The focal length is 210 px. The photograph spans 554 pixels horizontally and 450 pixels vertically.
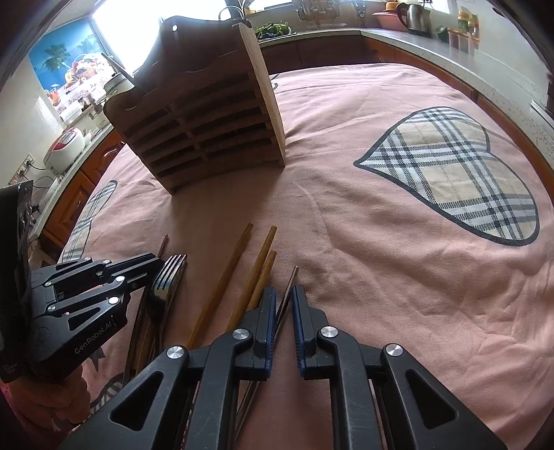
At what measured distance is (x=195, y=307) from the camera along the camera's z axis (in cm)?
13.6

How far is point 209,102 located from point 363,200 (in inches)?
5.58

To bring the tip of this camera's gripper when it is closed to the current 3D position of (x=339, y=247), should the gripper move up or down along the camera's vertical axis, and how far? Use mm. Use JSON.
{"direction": "up", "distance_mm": 30}

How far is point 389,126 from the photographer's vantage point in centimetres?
18.9

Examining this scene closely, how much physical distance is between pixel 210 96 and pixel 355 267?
0.532 ft

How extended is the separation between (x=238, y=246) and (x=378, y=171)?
129 mm

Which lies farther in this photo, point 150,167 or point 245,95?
point 150,167

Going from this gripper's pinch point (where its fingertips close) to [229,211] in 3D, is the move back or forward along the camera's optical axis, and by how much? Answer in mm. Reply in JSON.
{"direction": "forward", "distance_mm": 49}

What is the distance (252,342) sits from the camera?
7.8 centimetres

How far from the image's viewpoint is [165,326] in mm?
133

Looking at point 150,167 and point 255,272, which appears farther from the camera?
point 150,167

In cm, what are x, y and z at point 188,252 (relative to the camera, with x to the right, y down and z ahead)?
(-7.7, 1.3, 16.5)

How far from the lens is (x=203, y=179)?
0.693ft

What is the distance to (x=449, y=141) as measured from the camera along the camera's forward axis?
152 mm

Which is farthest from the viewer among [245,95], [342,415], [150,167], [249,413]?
[150,167]

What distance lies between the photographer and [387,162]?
16.3cm

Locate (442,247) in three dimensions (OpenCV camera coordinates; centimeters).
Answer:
(10.5, 0.6, 11.0)

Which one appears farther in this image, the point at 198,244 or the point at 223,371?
the point at 198,244

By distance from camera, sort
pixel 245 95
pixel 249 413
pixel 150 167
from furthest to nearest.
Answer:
1. pixel 150 167
2. pixel 245 95
3. pixel 249 413

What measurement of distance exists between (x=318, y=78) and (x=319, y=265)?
1.223 ft

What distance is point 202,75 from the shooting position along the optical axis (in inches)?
4.55

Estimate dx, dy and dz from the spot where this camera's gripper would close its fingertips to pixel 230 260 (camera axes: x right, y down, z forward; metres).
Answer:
(-0.037, -0.020, 0.016)

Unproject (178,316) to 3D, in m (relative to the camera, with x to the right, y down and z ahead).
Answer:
(-0.076, 0.058, 0.136)

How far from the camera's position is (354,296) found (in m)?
0.114

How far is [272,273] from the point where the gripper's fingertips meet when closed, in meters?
0.016

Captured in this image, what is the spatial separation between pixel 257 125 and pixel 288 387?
7.39 inches

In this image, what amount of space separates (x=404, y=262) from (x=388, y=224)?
3.0cm
